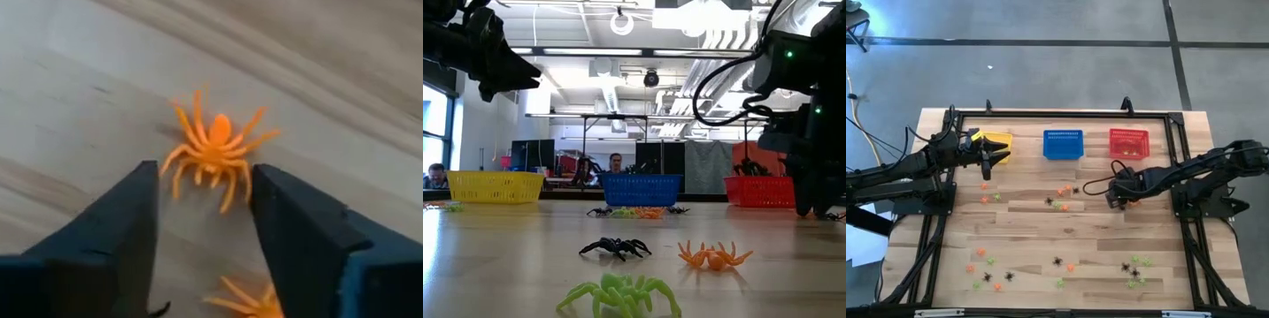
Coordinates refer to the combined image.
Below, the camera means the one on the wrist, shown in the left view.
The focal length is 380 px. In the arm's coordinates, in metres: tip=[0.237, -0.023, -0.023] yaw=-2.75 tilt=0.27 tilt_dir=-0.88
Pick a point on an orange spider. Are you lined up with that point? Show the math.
Orange spider: at (212, 149)
Spot straight below the gripper: (213, 177)
Offset right in the picture ≈ 0.000 m
Offset up in the picture ≈ 0.010 m
Picture right, in the arm's axes = (cos(yaw), sin(yaw)) = (cos(-2.75), sin(-2.75)) = (-0.924, -0.382)
Picture up, in the arm's axes = (-sin(yaw), cos(yaw)) = (0.382, -0.924)
Move = offset right · picture right + offset up · picture up = 0.000 · (-0.924, -0.382) + 0.010 · (0.382, -0.924) = (0.004, -0.009) m
New position = tip + move = (0.237, -0.023) + (0.004, -0.009) = (0.241, -0.032) m
Distance to move = √(0.004² + (-0.009)²) = 0.010 m
Lined up (within 0.02 m)? 0.010 < 0.02, so yes
